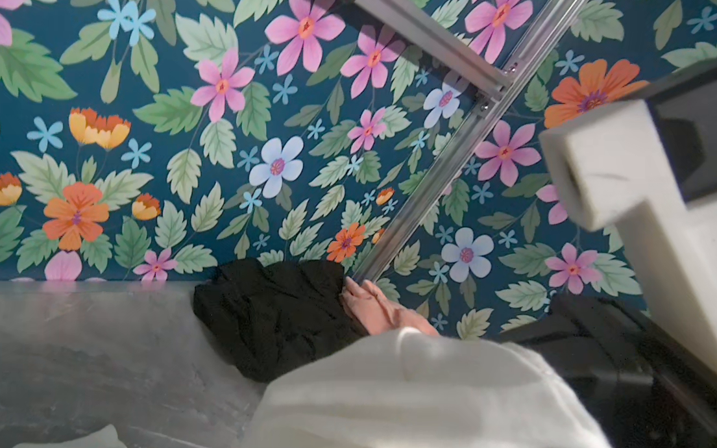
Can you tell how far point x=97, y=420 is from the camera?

33.9 cm

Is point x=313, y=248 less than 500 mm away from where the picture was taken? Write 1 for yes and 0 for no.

0

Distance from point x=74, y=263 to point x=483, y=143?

68.5 cm

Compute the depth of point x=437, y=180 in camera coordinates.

86.6 cm

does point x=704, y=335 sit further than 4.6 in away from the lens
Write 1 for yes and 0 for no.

1

